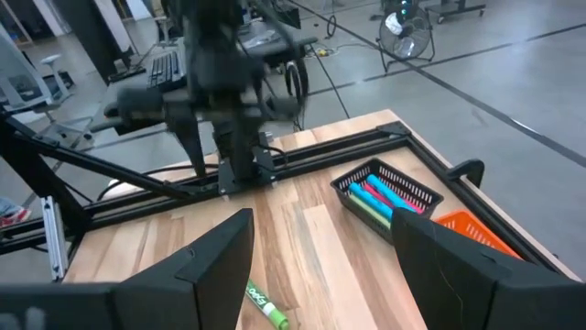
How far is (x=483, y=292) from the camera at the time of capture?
0.061 meters

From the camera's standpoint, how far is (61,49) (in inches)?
189.70

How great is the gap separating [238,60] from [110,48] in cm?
427.8

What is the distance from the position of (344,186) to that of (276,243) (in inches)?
6.36

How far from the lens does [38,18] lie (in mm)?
4552

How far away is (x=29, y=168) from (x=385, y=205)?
620 mm

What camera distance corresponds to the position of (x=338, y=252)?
1.568 ft

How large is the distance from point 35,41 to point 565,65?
6.845 metres

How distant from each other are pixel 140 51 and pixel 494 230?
5.555 m

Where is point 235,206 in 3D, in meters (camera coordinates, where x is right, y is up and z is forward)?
(-0.118, -0.082, 0.604)

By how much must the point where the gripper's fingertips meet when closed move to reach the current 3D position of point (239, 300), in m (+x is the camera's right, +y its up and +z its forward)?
(-0.027, -0.021, -0.021)

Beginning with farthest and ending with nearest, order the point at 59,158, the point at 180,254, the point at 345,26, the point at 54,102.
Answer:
1. the point at 345,26
2. the point at 54,102
3. the point at 59,158
4. the point at 180,254

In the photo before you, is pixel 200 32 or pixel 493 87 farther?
pixel 493 87

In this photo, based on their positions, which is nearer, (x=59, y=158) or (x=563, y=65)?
(x=59, y=158)

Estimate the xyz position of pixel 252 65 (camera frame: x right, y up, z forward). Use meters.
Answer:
(-0.040, 0.097, 0.286)

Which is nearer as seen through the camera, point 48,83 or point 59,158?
point 59,158

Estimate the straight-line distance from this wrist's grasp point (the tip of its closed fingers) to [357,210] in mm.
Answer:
422

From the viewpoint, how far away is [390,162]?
630mm

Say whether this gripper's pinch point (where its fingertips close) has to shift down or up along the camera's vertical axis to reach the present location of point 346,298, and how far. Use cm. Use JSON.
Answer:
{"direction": "down", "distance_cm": 16.7}

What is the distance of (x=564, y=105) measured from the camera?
2137 millimetres

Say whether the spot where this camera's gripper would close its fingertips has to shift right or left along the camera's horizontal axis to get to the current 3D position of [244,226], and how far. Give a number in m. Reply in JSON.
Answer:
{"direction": "left", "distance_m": 0.025}

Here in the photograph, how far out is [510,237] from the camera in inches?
16.85

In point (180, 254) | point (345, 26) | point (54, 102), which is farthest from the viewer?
point (345, 26)

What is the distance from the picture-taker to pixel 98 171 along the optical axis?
548 mm

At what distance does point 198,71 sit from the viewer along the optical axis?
293 mm

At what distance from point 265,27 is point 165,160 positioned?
161.8 centimetres

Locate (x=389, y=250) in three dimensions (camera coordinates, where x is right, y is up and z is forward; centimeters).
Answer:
(15.1, -13.2, 46.5)
